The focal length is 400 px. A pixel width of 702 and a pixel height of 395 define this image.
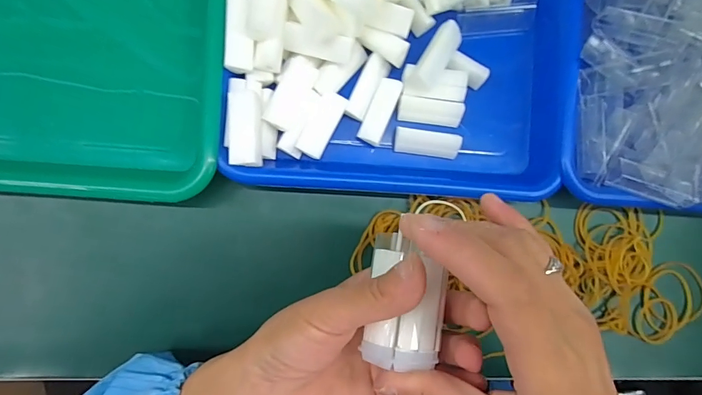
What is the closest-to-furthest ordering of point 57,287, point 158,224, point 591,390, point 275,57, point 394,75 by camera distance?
1. point 591,390
2. point 275,57
3. point 394,75
4. point 57,287
5. point 158,224

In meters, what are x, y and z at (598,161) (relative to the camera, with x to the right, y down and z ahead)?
(0.172, -0.025, 0.268)

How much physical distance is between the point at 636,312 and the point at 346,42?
0.30 m

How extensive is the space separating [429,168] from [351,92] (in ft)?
0.26

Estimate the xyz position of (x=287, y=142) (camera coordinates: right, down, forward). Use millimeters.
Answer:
(-42, -37, 270)

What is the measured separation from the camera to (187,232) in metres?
0.60

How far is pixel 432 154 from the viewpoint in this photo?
28.6cm

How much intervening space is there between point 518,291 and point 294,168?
186 mm

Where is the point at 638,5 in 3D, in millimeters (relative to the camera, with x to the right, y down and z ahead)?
(191, -128, 256)

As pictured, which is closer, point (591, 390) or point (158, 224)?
point (591, 390)

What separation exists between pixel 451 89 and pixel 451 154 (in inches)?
1.78

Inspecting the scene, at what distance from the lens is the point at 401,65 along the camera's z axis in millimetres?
278

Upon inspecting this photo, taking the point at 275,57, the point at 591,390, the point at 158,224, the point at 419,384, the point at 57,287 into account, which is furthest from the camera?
the point at 158,224

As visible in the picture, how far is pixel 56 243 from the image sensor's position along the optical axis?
0.50m

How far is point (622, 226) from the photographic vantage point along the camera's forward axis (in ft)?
0.99

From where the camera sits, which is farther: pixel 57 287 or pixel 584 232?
pixel 57 287

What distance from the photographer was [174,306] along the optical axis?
0.60m

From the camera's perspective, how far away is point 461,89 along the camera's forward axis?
0.28m

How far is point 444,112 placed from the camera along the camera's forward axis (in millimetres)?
282

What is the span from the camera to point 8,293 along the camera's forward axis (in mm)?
473

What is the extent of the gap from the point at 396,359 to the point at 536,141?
0.20m

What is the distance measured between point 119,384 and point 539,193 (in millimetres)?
282

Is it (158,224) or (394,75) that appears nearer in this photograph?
(394,75)
